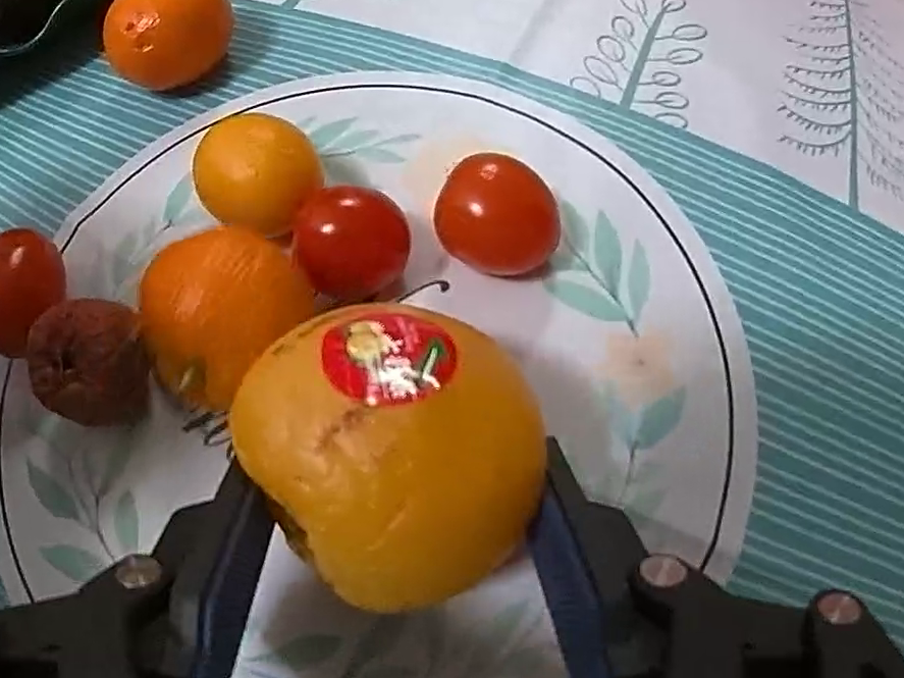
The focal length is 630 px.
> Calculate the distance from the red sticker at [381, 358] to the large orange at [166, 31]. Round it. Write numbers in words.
five inches
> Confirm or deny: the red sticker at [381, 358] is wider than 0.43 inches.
yes
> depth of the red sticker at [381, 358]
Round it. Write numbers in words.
four inches
